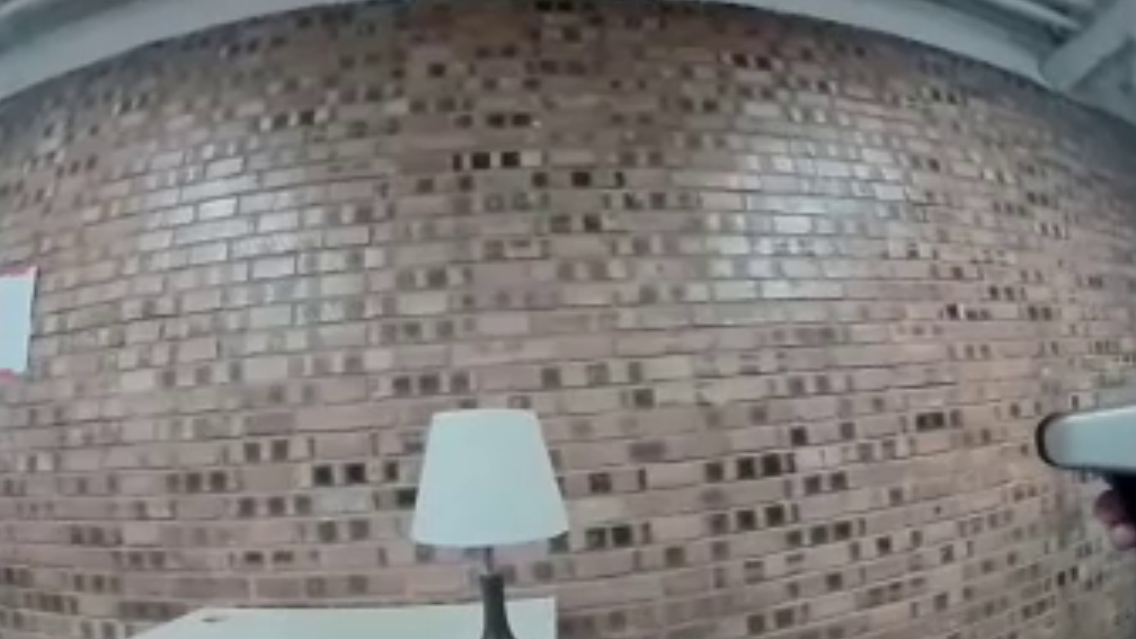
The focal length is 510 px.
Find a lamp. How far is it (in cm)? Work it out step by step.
Pixel: (491, 488)
Edge pixels: (435, 547), (561, 511)
Size in the image = √((561 − 435)² + (547 − 511)²) = 131 px
True size ≈ 16.7 cm
Distance = focal length × true size ÷ size in the image = 510 × 16.7 ÷ 131 = 65.0 cm
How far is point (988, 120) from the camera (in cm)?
146.3
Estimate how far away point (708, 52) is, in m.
1.30
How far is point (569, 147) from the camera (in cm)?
118.8
